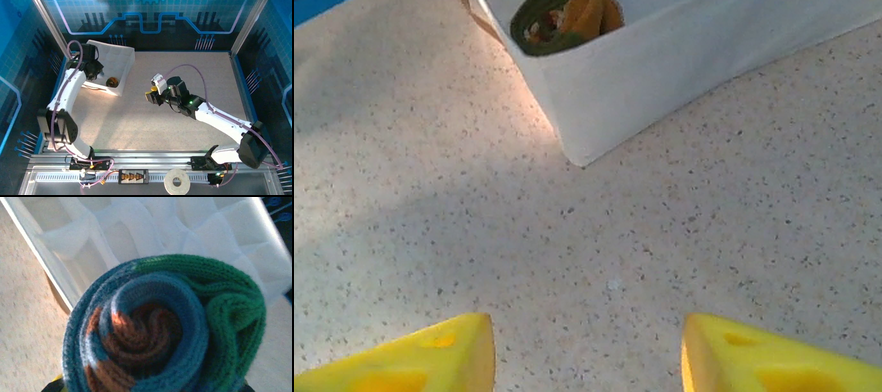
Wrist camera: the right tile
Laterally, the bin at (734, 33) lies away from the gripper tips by 11cm to the right.
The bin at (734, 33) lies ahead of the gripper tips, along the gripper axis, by 29cm.
